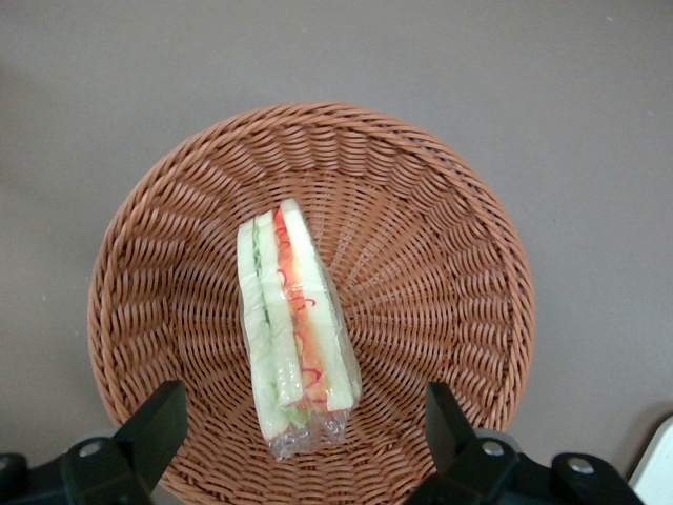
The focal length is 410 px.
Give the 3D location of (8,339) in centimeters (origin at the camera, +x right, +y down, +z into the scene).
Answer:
(-25.5, 6.3, 31.3)

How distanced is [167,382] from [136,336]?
0.163m

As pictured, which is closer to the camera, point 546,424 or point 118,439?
point 118,439

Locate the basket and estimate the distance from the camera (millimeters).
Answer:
[442, 263], 309 millimeters

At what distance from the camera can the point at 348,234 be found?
302 millimetres

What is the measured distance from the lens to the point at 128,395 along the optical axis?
271 mm

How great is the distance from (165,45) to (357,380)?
27.5cm

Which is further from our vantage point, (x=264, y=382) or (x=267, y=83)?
(x=267, y=83)

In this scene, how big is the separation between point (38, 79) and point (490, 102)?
1.112 ft

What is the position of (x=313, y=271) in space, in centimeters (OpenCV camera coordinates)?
(-1.5, 0.8, 23.4)

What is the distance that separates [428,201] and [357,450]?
0.197 metres

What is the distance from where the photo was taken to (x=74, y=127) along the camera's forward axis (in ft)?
0.995

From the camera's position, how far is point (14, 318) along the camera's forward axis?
0.312 m

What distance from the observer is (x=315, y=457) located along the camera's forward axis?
0.314 m

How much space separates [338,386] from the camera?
0.200 m

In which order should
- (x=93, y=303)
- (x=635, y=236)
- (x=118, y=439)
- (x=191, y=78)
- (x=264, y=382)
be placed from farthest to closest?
1. (x=635, y=236)
2. (x=191, y=78)
3. (x=93, y=303)
4. (x=264, y=382)
5. (x=118, y=439)

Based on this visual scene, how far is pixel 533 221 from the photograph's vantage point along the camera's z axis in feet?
1.056

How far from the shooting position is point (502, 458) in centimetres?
9.9
